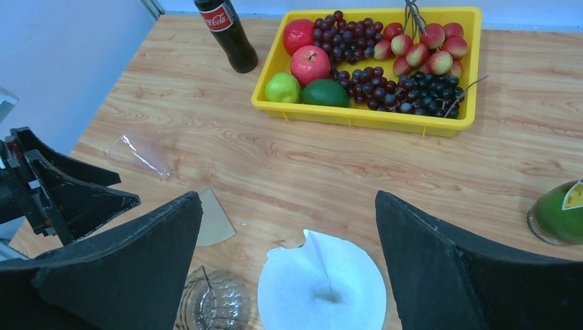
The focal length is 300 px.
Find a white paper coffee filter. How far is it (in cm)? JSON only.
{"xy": [322, 290], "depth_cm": 30.8}
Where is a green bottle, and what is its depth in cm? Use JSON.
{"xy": [555, 213], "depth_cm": 34.0}
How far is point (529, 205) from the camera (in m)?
0.419
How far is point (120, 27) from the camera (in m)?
0.814
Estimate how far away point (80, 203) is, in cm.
30.7
